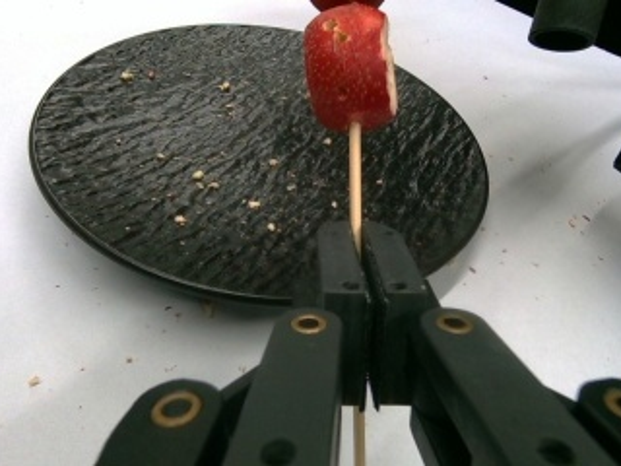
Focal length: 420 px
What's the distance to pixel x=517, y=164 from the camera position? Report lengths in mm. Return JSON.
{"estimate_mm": 254}
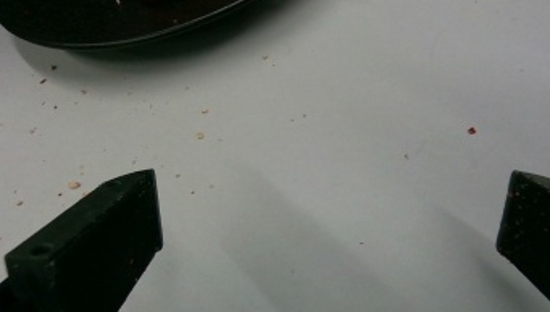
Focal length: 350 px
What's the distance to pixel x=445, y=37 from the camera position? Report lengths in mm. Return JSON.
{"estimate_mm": 152}
